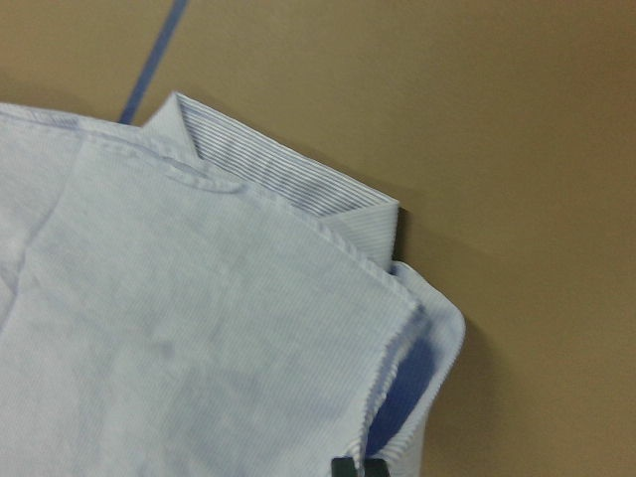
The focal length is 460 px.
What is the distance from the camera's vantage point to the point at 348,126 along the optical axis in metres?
0.279

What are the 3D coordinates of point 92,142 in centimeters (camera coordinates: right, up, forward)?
(-15.6, 6.5, 31.6)

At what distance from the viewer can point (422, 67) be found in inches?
10.46

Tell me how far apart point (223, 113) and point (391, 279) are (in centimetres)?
15.1

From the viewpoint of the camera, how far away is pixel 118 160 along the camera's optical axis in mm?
311

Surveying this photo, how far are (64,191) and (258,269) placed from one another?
6.18 inches

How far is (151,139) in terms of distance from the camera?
303 millimetres

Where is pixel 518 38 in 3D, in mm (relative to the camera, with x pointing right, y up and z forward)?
(109, 109, 251)

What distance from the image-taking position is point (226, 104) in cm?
29.9

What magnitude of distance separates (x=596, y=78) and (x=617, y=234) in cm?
8.3

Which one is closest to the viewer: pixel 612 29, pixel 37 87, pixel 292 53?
pixel 612 29

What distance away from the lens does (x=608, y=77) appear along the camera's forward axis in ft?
0.786

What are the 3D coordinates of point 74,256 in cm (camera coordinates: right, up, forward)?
(-17.0, -1.4, 31.8)

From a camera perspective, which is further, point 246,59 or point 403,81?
point 246,59

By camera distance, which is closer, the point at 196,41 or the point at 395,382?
the point at 395,382

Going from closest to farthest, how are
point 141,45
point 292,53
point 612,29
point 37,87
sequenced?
point 612,29 → point 292,53 → point 141,45 → point 37,87

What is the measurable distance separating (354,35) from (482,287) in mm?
167

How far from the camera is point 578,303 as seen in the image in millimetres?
249

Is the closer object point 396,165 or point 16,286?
point 396,165

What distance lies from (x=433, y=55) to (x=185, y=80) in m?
0.161

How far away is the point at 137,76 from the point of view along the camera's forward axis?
316 mm

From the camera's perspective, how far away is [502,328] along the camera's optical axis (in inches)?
10.25
